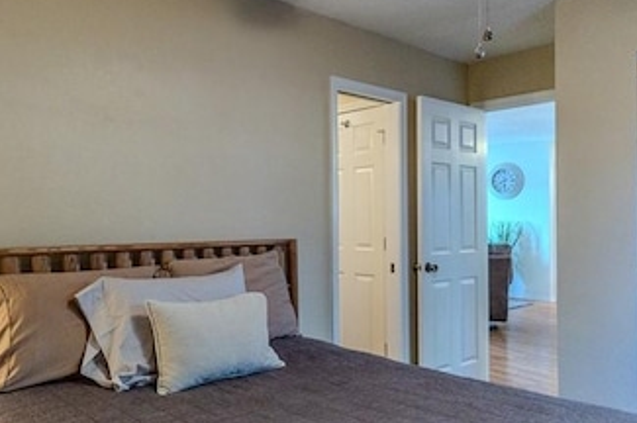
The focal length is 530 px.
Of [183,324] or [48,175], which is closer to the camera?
[183,324]

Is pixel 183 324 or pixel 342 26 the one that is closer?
pixel 183 324

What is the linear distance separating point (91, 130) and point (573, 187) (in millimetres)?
2767

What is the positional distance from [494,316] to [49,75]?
5.88m

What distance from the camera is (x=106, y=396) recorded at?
169 centimetres

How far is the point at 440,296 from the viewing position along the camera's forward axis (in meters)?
3.95

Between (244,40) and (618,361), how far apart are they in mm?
2795

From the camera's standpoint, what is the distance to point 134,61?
98.4 inches

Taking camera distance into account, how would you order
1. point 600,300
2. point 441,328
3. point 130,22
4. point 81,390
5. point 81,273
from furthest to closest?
point 441,328, point 600,300, point 130,22, point 81,273, point 81,390

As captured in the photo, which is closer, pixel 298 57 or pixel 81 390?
pixel 81 390

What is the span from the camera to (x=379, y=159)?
4022 mm

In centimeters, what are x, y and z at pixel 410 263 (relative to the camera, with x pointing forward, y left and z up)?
(389, -64, -38)

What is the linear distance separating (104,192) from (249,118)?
976 millimetres

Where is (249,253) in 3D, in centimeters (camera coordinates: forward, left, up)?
(290, 39, -23)

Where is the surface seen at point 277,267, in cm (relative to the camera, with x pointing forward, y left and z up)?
(272, 23, -29)

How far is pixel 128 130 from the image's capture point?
2.47 metres

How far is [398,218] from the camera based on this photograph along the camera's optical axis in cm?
384

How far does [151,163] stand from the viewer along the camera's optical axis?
8.39 feet

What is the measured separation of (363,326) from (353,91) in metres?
1.75

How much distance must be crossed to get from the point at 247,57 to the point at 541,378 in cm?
345

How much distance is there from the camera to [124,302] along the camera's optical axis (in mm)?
1928

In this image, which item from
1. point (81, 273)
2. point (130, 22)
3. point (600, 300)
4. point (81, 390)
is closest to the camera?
point (81, 390)

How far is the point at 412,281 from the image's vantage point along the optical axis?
388 cm
